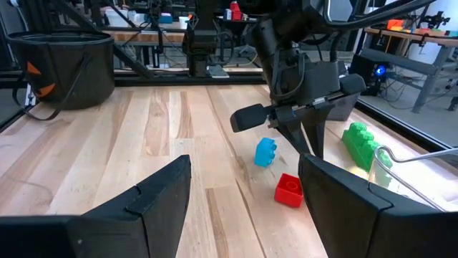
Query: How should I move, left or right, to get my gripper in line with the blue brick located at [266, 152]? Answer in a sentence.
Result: With the gripper as reference, the blue brick located at [266, 152] sits to the right.
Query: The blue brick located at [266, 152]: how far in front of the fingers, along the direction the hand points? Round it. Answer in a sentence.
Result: In the pointing direction, the distance still to close between the jaws and the blue brick located at [266, 152] is 21 centimeters.
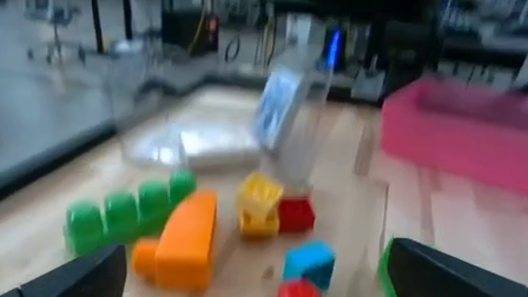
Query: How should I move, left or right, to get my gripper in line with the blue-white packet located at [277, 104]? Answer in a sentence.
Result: With the gripper as reference, the blue-white packet located at [277, 104] sits to the right.
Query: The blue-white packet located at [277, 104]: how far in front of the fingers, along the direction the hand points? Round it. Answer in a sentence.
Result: In the pointing direction, the distance still to close between the jaws and the blue-white packet located at [277, 104] is 40 centimeters.
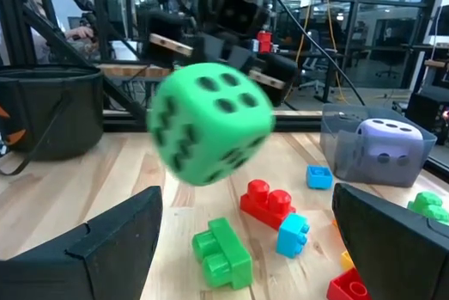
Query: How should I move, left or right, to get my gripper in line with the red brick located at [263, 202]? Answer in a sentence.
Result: With the gripper as reference, the red brick located at [263, 202] sits to the right.
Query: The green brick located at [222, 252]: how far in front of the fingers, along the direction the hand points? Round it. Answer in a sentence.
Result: In the pointing direction, the distance still to close between the jaws and the green brick located at [222, 252] is 11 centimeters.
